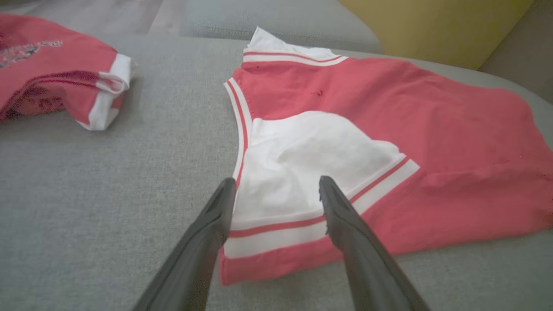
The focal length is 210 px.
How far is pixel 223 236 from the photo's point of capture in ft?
0.28

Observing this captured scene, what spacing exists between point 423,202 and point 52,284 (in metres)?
0.25

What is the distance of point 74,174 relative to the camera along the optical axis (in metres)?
0.15

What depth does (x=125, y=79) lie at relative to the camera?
190 millimetres

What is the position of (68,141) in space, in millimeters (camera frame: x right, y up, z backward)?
(-167, 19, -162)

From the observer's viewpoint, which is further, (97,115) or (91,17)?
(91,17)

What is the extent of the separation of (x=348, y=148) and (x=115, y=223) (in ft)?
0.54

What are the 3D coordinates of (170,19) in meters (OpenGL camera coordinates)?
(-0.674, 0.927, -1.309)

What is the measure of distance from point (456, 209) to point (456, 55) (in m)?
0.66

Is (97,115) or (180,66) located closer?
(97,115)

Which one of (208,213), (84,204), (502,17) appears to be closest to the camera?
(208,213)

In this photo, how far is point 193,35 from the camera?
0.48 metres

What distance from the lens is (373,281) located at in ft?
0.19

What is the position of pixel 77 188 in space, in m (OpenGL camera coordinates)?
(-0.138, -0.016, -0.141)

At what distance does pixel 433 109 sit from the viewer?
0.24 m

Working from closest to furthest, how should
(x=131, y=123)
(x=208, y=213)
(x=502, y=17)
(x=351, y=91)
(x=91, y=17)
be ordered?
(x=208, y=213) < (x=131, y=123) < (x=351, y=91) < (x=502, y=17) < (x=91, y=17)

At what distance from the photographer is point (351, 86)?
24.1 centimetres

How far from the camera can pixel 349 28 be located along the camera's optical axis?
0.58 m

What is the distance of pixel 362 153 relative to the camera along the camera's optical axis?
6.18 inches

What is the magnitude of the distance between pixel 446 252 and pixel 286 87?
21.4cm

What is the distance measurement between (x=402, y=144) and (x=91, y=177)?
266 millimetres

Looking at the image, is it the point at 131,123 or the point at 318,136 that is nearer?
the point at 318,136

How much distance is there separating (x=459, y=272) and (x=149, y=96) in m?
0.31
